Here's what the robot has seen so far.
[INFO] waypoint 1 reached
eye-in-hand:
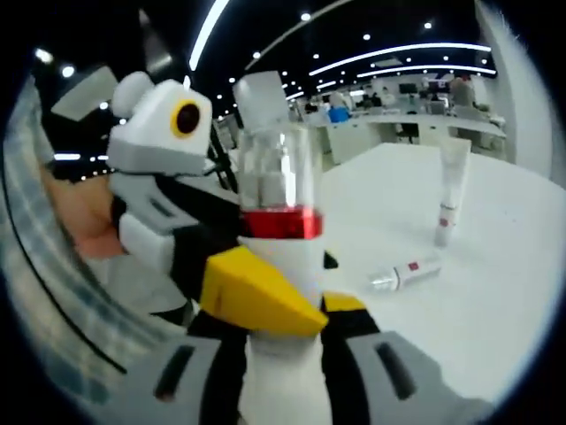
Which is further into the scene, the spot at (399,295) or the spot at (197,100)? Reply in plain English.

Of the spot at (399,295) and the spot at (197,100), the more remote from the camera is the spot at (399,295).

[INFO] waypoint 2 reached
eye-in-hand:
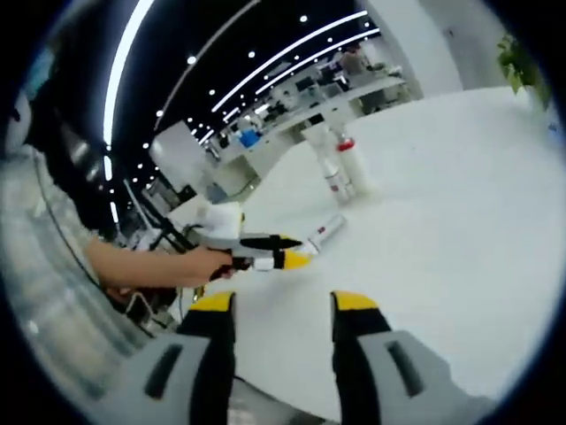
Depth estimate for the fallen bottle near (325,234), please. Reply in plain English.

By my estimate, the fallen bottle near (325,234) is 1.1 ft from the camera.

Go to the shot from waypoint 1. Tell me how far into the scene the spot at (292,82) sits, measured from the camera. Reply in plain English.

The distance between the camera and the spot at (292,82) comes out to 15.3 ft.

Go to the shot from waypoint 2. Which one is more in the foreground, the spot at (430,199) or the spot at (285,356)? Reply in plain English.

The nearer to the camera, of the spot at (430,199) and the spot at (285,356), is the spot at (285,356).

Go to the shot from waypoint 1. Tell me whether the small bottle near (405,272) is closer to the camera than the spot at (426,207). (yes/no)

yes

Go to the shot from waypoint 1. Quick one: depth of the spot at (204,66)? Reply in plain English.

The depth of the spot at (204,66) is 8.9 ft.

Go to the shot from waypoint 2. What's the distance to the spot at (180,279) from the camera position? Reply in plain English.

The estimated depth of the spot at (180,279) from the camera is 0.9 ft.

